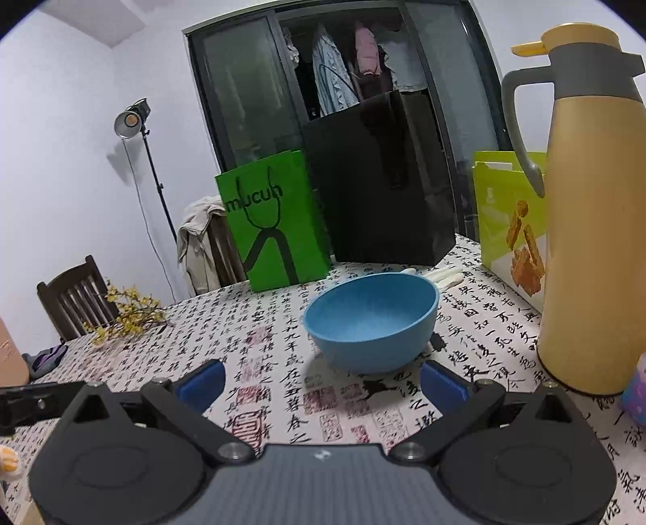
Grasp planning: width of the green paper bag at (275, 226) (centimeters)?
19.8 cm

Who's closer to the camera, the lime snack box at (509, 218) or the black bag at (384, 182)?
the lime snack box

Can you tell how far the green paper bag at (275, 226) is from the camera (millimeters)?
604 mm

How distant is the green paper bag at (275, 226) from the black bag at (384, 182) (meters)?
0.237 m

